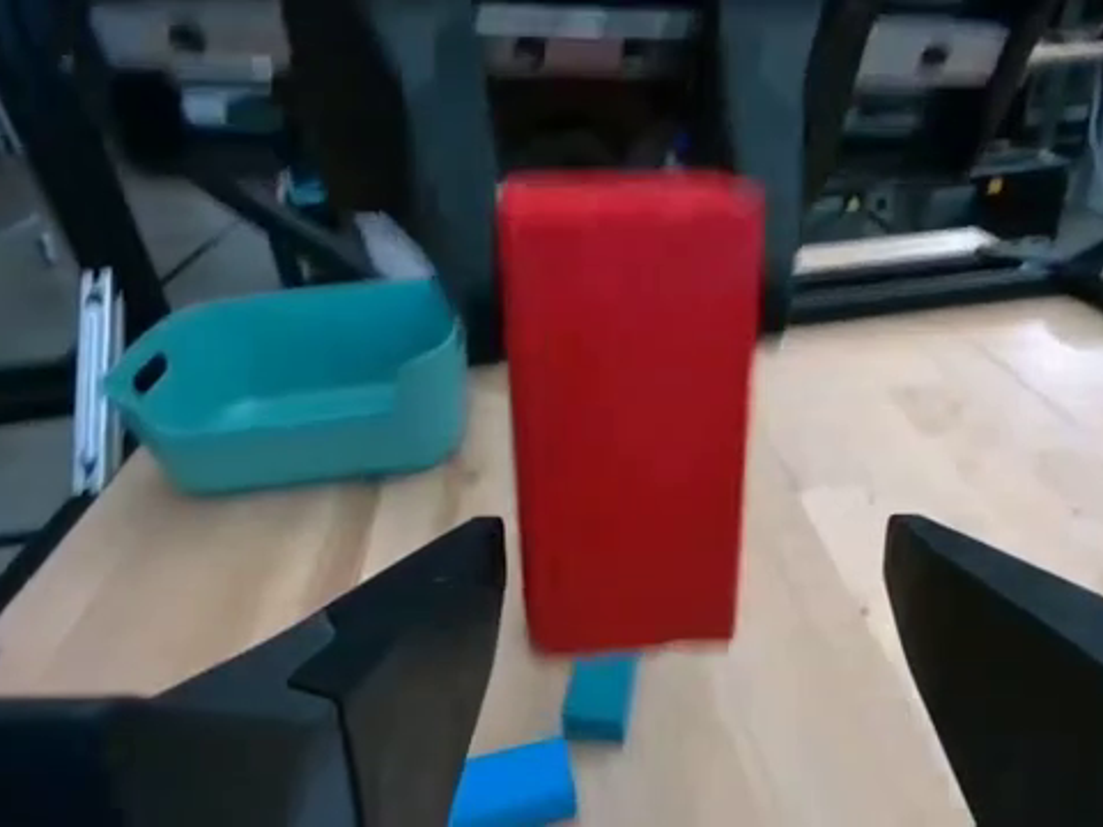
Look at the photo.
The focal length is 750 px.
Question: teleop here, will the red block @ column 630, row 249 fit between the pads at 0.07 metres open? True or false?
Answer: True

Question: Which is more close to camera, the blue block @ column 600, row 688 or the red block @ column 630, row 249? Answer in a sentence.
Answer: In the comparison between the blue block @ column 600, row 688 and the red block @ column 630, row 249, the closer to the camera is the red block.

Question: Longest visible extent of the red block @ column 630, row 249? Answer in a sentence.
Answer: From one end to the other, the red block @ column 630, row 249 is roughly 0.06 metres.

